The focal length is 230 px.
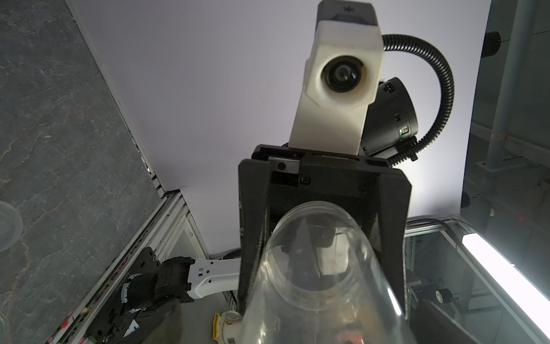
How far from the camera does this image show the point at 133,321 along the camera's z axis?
480mm

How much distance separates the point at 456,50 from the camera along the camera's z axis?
54.3 centimetres

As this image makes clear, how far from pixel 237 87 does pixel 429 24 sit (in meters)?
0.480

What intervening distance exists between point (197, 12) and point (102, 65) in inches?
9.37

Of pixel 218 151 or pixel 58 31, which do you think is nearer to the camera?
pixel 58 31

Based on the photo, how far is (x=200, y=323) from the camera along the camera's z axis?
28.75 inches

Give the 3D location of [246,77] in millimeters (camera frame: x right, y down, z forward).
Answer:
(-69, -225, 611)

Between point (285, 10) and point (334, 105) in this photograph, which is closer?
point (334, 105)

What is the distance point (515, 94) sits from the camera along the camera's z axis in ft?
5.149

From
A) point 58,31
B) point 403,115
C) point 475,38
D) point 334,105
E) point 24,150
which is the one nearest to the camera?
point 334,105

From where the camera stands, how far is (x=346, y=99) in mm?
120

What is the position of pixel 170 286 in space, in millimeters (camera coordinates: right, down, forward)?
(-194, 202, 443)

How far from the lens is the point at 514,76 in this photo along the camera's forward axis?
1.536 m

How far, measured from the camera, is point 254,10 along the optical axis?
55.3cm

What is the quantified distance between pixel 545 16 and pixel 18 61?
2.775 meters

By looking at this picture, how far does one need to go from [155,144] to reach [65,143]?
253mm

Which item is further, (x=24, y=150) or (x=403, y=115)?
(x=24, y=150)

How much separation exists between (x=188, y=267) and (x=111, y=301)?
14.5 cm

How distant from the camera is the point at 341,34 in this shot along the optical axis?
10.0 cm

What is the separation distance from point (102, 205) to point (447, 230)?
3.082 feet

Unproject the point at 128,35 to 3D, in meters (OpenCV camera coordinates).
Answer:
(-0.331, -0.289, 0.568)

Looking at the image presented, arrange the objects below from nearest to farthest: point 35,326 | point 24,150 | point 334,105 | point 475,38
point 334,105, point 35,326, point 24,150, point 475,38

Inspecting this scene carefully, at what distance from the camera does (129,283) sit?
48.1 centimetres
